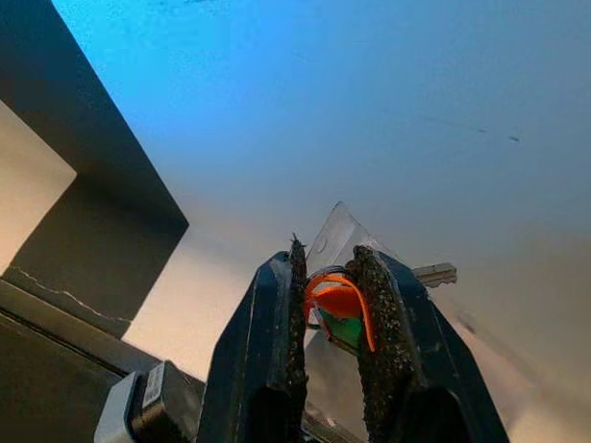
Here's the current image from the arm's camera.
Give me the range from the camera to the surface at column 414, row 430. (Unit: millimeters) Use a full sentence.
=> The surface at column 414, row 430 is at a depth of 70 mm.
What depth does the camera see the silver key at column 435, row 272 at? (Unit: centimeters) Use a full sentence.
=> Measured from the camera, the silver key at column 435, row 272 is 12.6 cm away.
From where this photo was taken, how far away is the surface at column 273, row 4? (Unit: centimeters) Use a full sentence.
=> The z-distance from the camera to the surface at column 273, row 4 is 20.3 cm.
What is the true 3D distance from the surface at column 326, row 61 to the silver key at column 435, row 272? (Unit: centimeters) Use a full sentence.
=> Between the surface at column 326, row 61 and the silver key at column 435, row 272, the distance is 14.2 cm.
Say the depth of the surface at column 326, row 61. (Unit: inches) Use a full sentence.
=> Seen from the camera, the surface at column 326, row 61 lies at a depth of 8.5 in.
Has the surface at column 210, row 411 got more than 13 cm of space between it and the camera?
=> No.
